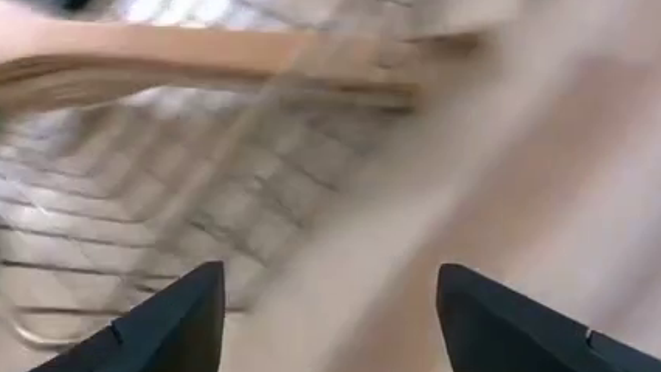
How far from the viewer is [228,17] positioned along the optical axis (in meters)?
0.350

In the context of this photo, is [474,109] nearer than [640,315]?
No

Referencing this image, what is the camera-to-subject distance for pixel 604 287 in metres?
0.223

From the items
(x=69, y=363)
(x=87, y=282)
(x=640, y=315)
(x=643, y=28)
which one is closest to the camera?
(x=69, y=363)

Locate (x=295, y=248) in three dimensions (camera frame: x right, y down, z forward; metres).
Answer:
(-0.020, 0.034, 0.271)

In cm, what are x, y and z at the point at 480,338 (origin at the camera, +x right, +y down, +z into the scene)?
(2.5, 2.6, 8.6)

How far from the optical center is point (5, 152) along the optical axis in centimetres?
36.9

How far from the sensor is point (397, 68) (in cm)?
28.7

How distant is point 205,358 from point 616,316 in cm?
19.2

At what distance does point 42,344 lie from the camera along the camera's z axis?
292mm

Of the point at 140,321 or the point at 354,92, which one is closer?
the point at 140,321

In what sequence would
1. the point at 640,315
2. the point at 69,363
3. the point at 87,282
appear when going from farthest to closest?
1. the point at 87,282
2. the point at 640,315
3. the point at 69,363

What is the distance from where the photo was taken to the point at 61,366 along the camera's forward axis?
58 mm

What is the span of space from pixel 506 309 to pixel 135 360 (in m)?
0.058

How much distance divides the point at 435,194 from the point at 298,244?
0.076 meters

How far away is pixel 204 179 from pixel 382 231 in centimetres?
11.7

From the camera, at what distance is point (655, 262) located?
0.221 metres

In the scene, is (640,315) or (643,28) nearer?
(640,315)

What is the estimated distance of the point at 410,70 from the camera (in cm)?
28.6

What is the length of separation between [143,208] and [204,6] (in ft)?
0.510

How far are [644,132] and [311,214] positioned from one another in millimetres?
162

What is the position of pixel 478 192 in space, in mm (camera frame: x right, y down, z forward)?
(72, 4, 254)

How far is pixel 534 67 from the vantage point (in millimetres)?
271
